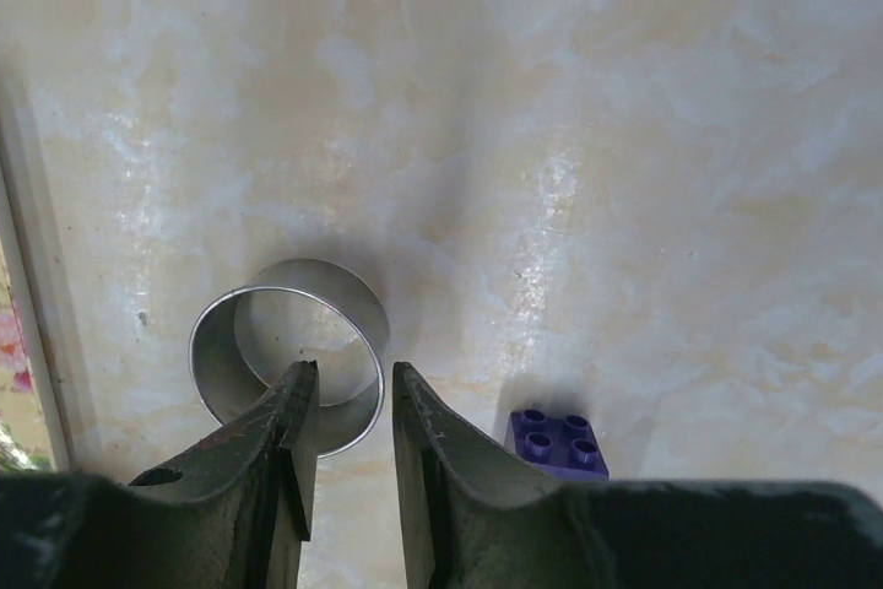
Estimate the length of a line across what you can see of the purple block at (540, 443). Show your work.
Real size ≈ 3.3 cm
Edge pixels: (505, 438), (600, 452)
Size in the image = √((600 - 505)² + (452 - 438)²) = 96 px
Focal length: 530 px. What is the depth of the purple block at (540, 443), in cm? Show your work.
Distance = focal length × real size / size in the image = 530 × 3.3 / 96 = 18.2 cm
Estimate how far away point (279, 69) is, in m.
0.18
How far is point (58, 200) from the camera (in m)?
0.22
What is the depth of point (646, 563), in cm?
3.1
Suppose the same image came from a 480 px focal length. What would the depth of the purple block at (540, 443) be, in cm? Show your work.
Distance = focal length × real size / size in the image = 480 × 3.3 / 96 = 16.5 cm
